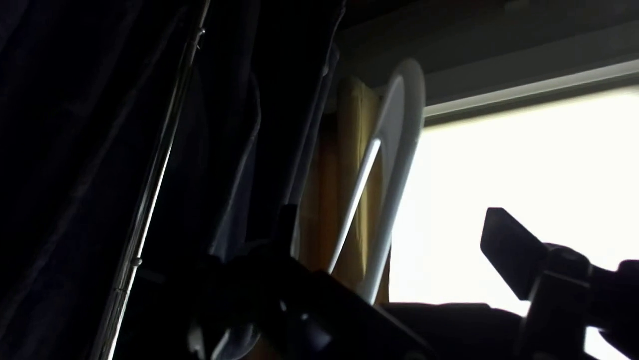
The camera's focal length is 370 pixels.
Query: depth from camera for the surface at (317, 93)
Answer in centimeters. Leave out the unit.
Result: 72.7
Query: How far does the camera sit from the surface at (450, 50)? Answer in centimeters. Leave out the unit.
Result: 121.0
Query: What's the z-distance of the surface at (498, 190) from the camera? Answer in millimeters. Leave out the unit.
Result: 1071
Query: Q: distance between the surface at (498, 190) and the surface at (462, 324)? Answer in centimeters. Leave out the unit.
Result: 109.4
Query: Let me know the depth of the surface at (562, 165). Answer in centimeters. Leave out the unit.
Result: 99.6
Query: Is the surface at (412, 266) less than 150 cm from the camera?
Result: yep
